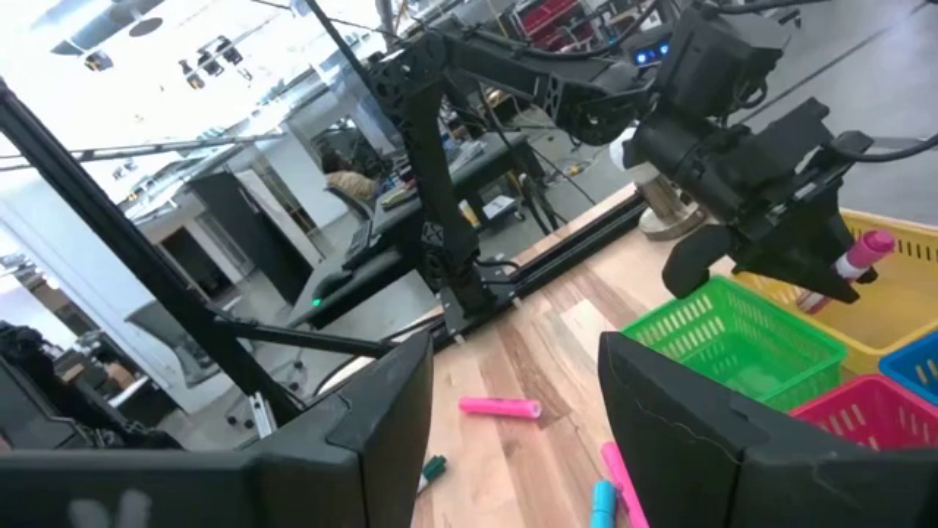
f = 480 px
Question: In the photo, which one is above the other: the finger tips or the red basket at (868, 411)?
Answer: the finger tips

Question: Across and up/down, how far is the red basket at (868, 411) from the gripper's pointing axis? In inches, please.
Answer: right: 9.1 inches / down: 5.0 inches

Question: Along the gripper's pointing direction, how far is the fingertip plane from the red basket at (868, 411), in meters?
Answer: approx. 0.141 meters

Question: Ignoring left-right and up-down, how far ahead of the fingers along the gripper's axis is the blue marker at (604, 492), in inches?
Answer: approx. 7.3 inches

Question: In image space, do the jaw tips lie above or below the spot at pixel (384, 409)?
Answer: above

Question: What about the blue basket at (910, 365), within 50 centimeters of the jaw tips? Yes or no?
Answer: yes

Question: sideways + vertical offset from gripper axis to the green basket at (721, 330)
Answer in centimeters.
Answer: right: 22.5 centimeters / down: 15.7 centimeters

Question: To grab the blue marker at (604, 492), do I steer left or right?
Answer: right

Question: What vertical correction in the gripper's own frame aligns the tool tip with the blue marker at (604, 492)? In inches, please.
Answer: down: 9.3 inches

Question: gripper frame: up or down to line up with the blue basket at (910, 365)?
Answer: down

